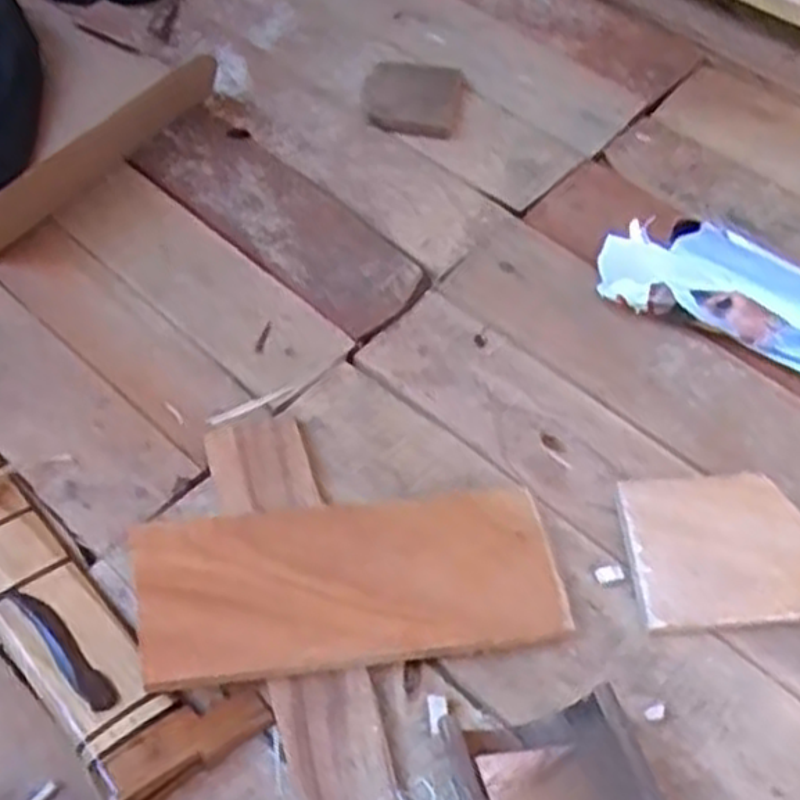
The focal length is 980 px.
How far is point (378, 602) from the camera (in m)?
0.53
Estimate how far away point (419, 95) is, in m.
0.80
